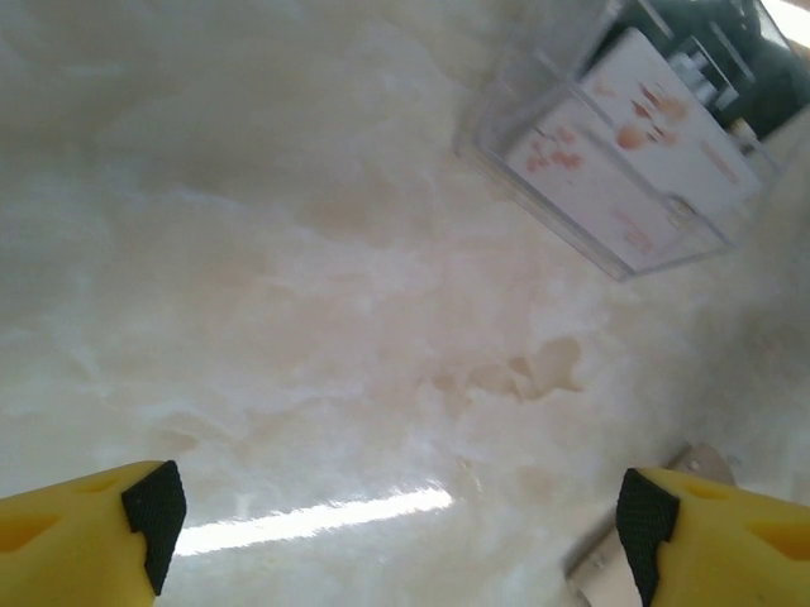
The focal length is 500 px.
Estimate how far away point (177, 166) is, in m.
0.144
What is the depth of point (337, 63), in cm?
16.1
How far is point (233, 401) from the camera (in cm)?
15.9
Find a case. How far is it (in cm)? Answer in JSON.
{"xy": [630, 119], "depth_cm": 16.9}
